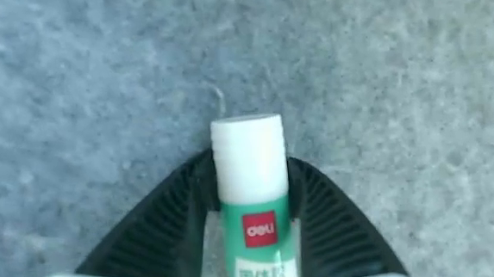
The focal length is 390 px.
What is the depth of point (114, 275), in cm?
8.2
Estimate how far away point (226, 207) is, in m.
0.12
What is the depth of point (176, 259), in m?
0.09
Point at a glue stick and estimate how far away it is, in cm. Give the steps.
Position in the image: (248, 144)
Edges: (222, 212), (288, 205)
Size in pixels = sqrt((288 - 222)^2 + (212 - 205)^2) = 66 px
Actual size ≈ 2.0 cm
Depth = focal length * actual size / size in pixels = 390 * 2.0 / 66 = 11.8 cm
